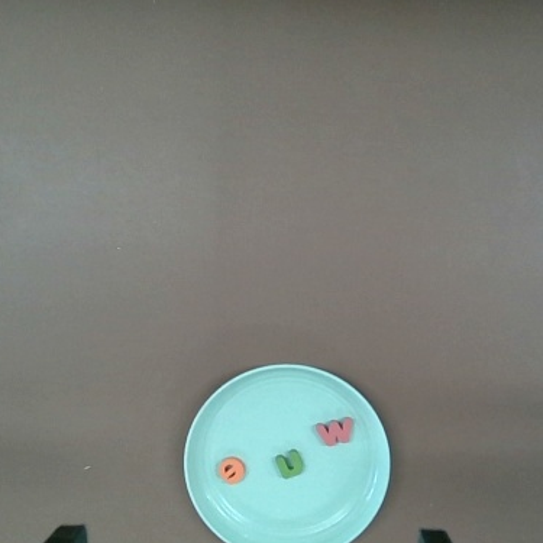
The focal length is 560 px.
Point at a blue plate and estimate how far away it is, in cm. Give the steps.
Pixel: (277, 517)
Edge pixels: (184, 463), (388, 463)
Span in pixels = 388 - 184 = 204 px
True span: about 19.8 cm
Distance from the camera = focal length * true span / span in pixels = 560 * 19.8 / 204 = 54.4 cm
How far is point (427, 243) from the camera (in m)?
0.531
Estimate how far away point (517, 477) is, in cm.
55.7
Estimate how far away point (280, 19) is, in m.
0.509
